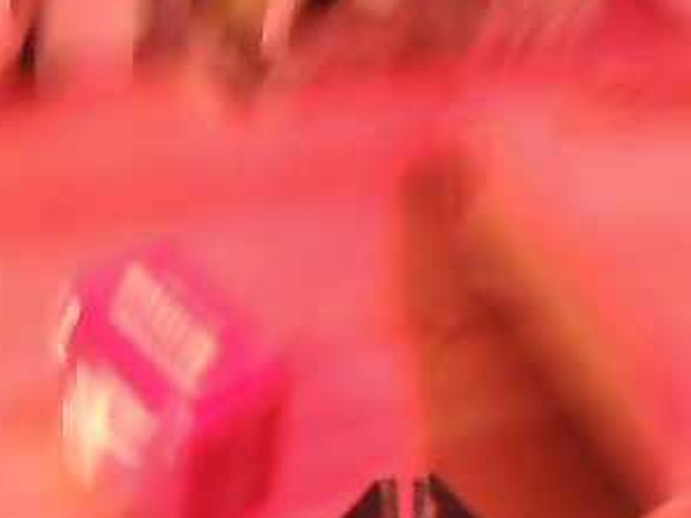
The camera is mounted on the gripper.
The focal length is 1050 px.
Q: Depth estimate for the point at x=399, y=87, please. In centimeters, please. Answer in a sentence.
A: It's 59.8 cm away.
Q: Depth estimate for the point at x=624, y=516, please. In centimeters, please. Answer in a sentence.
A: It's 37.7 cm away.
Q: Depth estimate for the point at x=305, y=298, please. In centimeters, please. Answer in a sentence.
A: It's 44.6 cm away.
